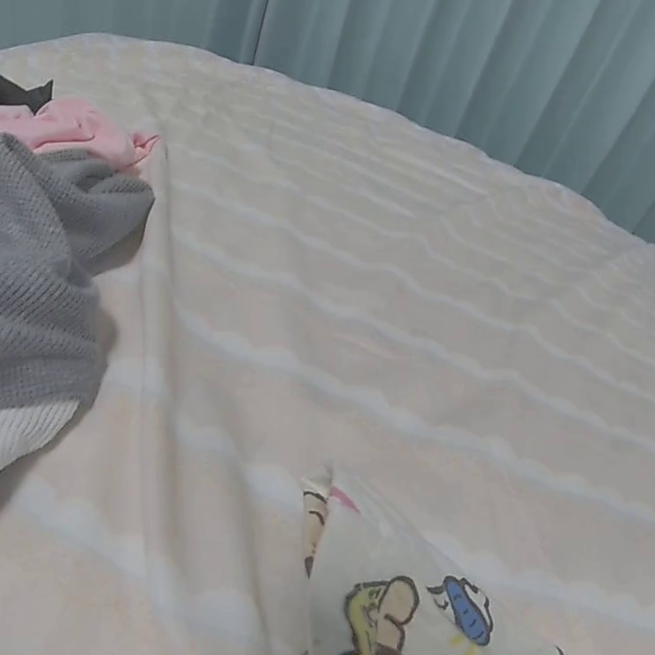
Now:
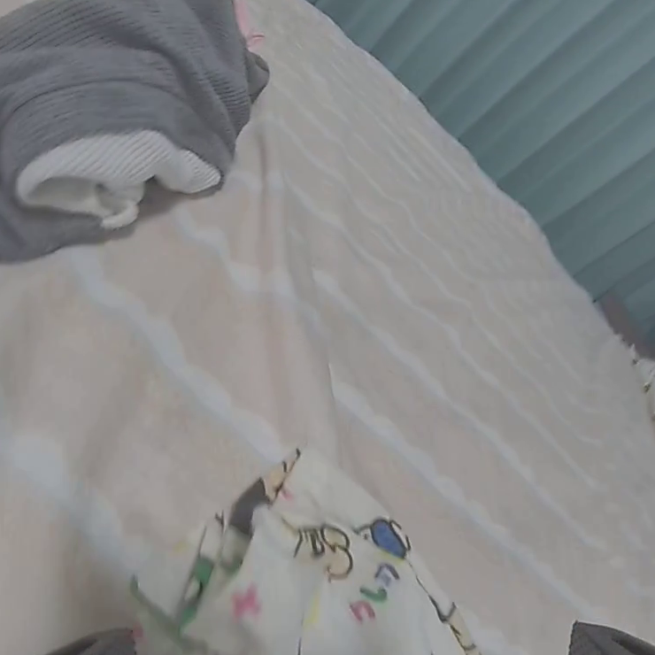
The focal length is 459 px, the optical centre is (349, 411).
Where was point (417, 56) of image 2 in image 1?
[378, 65]
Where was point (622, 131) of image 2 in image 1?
[626, 51]
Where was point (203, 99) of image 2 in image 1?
out of view
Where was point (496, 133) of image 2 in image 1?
[494, 109]
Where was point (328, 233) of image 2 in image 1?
[270, 388]
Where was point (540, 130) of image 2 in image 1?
[539, 87]
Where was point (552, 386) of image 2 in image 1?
out of view
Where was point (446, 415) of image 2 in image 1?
[506, 616]
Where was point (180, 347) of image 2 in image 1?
out of view
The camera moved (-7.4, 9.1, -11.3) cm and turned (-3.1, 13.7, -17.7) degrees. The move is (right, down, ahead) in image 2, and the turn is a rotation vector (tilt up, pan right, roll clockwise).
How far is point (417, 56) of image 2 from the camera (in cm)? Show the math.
Same point in image 1: (378, 65)
Lens distortion: too large to triangulate
Depth by eye ≈ 108.0 cm
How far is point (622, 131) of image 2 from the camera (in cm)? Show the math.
Same point in image 1: (626, 51)
Lens distortion: too large to triangulate
Depth by eye ≈ 107.7 cm
